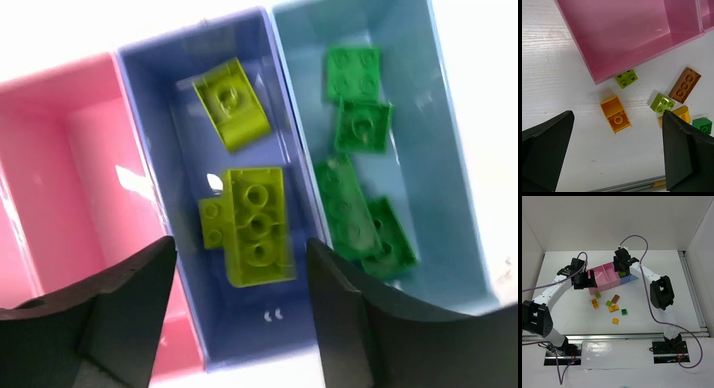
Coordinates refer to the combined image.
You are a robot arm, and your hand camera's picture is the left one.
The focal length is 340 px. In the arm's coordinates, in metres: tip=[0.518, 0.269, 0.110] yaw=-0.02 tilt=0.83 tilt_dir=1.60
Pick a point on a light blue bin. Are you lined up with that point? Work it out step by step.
Light blue bin: pixel (450, 127)
Going straight down, the gripper lands at: (246, 232)
Offset right in the picture ≈ 0.100 m
Offset up in the picture ≈ 0.055 m
Picture right, in the arm's axes = (cos(yaw), sin(yaw)) = (cos(-0.02), sin(-0.02)) = (1.000, -0.020)
Picture up, in the arm's axes = (-sin(yaw), cos(yaw)) = (0.020, 1.000)
Move = offset right · picture right + offset up · picture up = 0.100 · (1.000, -0.020) + 0.055 · (0.020, 1.000) = (0.101, 0.053) m
Target = tip + move = (0.518, 0.269) + (0.101, 0.053) = (0.619, 0.322) m
Distance to move = √(0.101² + 0.053²) = 0.114 m
Lined up (within 0.02 m)? 0.114 ≥ 0.02, so no
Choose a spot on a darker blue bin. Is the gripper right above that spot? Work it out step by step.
Darker blue bin: pixel (152, 94)
Going straight down, the gripper lands at: (246, 232)
Offset right in the picture ≈ -0.054 m
Offset up in the picture ≈ 0.079 m
Picture right, in the arm's axes = (cos(yaw), sin(yaw)) = (cos(-0.02), sin(-0.02)) = (1.000, -0.020)
Picture up, in the arm's axes = (-sin(yaw), cos(yaw)) = (0.020, 1.000)
Move = offset right · picture right + offset up · picture up = -0.054 · (1.000, -0.020) + 0.079 · (0.020, 1.000) = (-0.052, 0.080) m
Target = tip + move = (0.518, 0.269) + (-0.052, 0.080) = (0.466, 0.349) m
Distance to move = √((-0.052)² + 0.080²) = 0.095 m
Lined up (within 0.02 m)? 0.095 ≥ 0.02, so no
